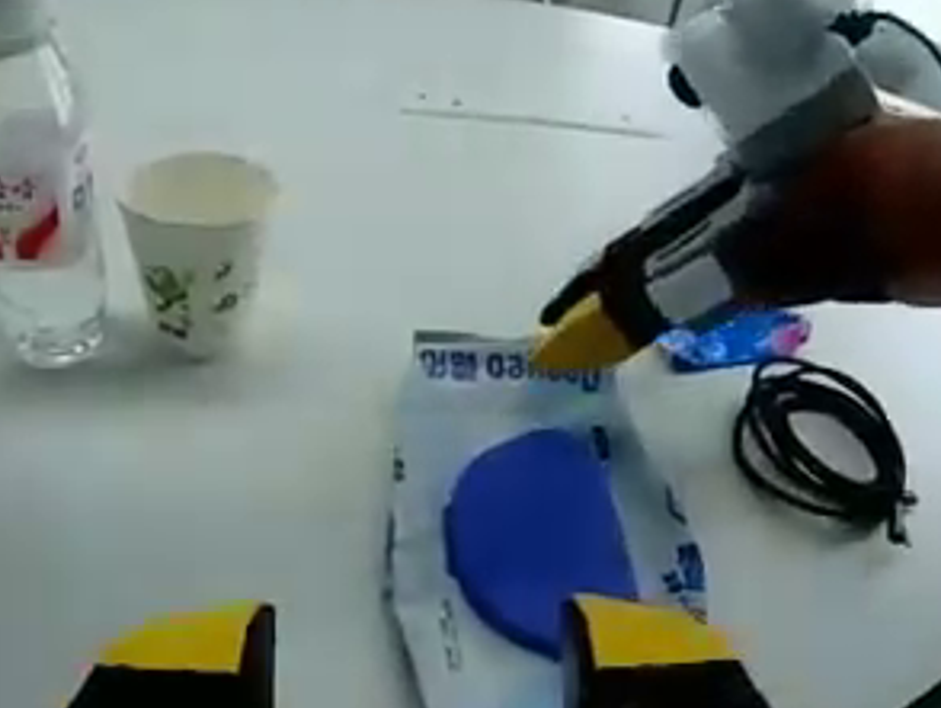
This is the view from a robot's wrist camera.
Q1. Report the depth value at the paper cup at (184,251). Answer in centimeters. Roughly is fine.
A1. 27 centimeters

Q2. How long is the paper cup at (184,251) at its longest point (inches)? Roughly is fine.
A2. 4 inches

